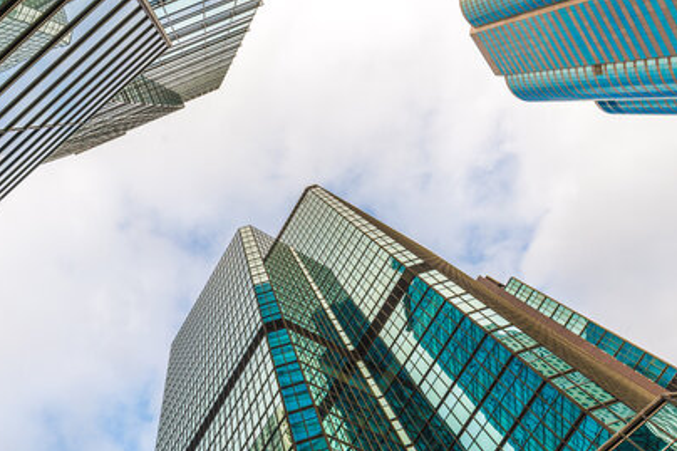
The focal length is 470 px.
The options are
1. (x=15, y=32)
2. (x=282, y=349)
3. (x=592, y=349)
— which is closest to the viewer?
(x=15, y=32)

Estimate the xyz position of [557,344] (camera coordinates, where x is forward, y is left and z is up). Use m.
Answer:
(48.73, -20.50, -11.36)

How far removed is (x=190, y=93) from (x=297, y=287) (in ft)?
109

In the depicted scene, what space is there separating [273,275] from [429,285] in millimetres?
31036

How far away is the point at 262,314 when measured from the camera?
2179 inches

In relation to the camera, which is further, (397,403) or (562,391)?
(397,403)

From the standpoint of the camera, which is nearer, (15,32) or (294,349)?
(15,32)

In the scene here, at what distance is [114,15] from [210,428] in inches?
2026

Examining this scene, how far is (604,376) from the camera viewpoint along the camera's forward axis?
43329 mm

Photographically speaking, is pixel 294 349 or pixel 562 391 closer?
pixel 562 391

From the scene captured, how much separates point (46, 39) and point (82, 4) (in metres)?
1.26

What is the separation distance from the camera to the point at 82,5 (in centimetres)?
1091

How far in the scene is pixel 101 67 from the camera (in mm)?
16713

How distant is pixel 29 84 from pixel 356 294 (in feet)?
203

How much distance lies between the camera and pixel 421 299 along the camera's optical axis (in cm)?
5640

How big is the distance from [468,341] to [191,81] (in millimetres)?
36705

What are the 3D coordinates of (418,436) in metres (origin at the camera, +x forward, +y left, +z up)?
(46.43, -7.17, -19.89)

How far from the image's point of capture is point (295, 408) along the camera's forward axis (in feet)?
125

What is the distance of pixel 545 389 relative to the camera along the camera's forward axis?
37.9 meters

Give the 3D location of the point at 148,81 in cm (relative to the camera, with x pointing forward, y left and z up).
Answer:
(3756, 1595, 1202)

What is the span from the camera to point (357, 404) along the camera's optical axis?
150 ft

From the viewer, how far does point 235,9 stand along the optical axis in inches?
1006

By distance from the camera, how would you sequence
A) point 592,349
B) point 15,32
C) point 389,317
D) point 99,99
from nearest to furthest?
1. point 15,32
2. point 99,99
3. point 389,317
4. point 592,349
